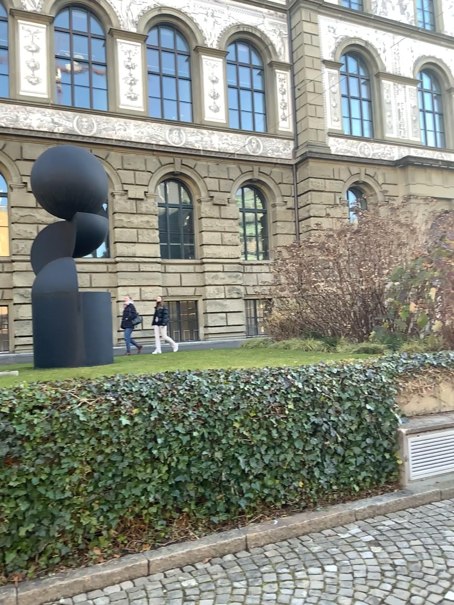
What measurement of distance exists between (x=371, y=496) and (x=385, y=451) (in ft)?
1.49

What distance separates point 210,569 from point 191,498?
586 millimetres

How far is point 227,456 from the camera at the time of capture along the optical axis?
3.95 metres

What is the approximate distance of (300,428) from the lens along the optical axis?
430 cm

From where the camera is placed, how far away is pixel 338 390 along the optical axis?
4586 mm

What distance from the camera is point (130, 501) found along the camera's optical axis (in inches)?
141

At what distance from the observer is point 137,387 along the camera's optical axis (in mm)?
3848

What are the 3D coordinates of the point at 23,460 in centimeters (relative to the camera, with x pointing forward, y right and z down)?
(333, -134, 109)

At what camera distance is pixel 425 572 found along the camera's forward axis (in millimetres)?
3193

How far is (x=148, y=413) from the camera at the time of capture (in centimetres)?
377

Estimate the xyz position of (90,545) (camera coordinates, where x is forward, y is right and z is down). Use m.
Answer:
(3.47, -0.94, 1.73)

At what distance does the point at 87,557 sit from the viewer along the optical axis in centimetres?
343

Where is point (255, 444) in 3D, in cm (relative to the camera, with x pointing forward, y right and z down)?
(410, 24, 121)

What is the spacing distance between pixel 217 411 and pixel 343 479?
1328 millimetres

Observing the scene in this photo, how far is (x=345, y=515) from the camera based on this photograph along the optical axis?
4.04m

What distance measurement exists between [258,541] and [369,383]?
1.81 metres

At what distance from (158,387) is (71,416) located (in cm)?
71
